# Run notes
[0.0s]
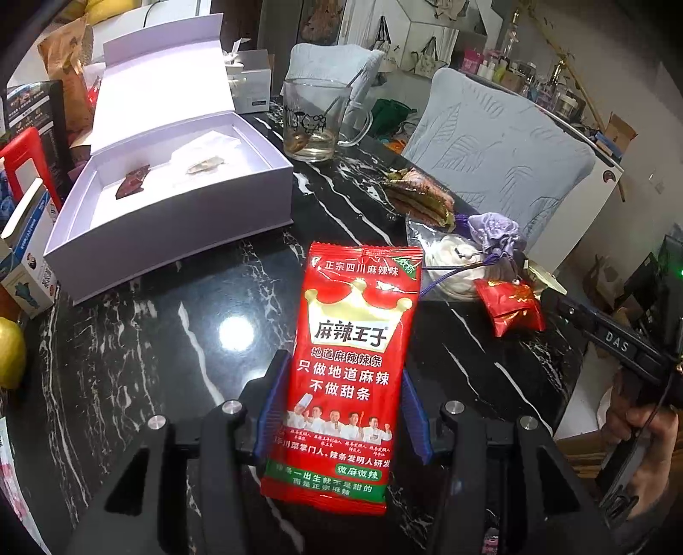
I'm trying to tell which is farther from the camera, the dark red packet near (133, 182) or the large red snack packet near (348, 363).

the dark red packet

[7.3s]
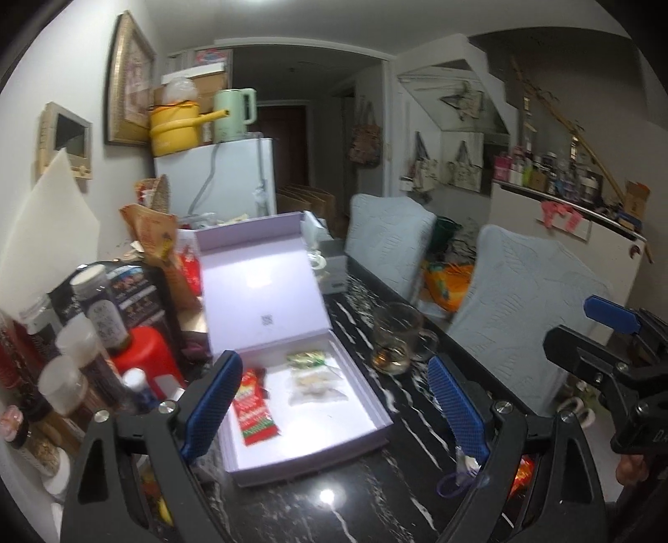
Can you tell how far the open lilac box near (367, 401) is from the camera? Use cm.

around 36.1 centimeters

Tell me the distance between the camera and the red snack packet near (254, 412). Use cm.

around 34.6 centimeters

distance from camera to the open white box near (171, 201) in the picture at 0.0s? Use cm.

around 14.9 centimeters

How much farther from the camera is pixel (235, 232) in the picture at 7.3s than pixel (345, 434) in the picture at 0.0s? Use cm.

39.0 centimeters

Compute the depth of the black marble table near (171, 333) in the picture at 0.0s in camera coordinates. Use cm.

around 14.7 centimeters

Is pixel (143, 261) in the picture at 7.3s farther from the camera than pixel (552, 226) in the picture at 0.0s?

no

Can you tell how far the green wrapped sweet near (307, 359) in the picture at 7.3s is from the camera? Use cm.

around 44.1 centimeters

